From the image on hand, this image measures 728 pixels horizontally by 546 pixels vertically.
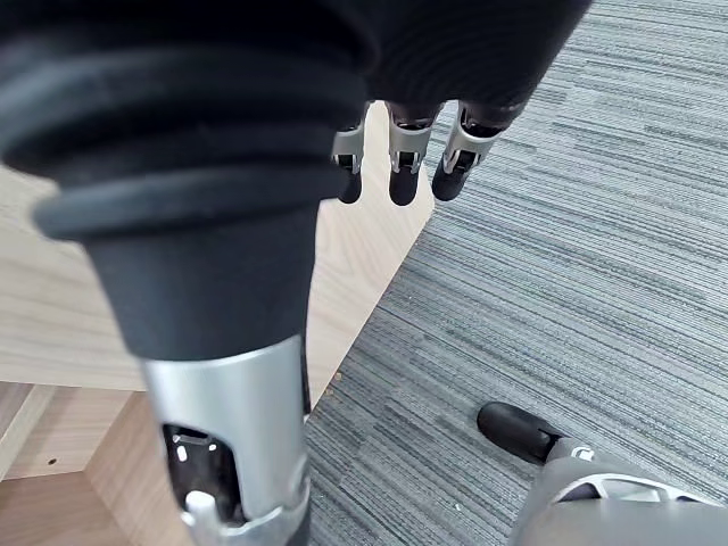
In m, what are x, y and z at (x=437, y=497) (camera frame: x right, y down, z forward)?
(0.138, 0.345, 0.564)

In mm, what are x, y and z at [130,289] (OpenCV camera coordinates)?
(-35, 0, 54)

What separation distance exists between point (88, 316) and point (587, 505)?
347mm

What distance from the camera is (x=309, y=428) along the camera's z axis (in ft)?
2.218

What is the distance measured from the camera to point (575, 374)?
21.69 inches

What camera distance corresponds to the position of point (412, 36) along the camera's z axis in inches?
2.19

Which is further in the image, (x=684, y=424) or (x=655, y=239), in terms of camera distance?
(x=655, y=239)

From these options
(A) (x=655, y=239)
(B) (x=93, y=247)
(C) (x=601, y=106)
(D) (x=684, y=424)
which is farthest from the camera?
(C) (x=601, y=106)

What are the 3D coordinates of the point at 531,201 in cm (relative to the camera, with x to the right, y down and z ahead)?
(34.5, -16.7, 66.1)

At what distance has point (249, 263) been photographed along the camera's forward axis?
2.13 inches

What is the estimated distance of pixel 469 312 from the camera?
2.095 ft

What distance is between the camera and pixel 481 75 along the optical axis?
0.070 meters

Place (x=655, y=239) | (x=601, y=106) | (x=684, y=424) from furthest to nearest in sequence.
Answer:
(x=601, y=106) → (x=655, y=239) → (x=684, y=424)

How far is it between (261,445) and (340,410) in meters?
0.641

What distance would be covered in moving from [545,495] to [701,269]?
1.757ft

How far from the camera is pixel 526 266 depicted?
2.060 feet

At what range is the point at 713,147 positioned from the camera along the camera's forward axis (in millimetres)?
576

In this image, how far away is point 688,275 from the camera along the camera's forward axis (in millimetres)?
538

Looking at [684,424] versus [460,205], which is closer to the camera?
[684,424]

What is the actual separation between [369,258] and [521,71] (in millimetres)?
502

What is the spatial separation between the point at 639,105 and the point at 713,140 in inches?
5.45

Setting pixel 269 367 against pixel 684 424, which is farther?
pixel 684 424

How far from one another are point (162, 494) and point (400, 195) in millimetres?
744
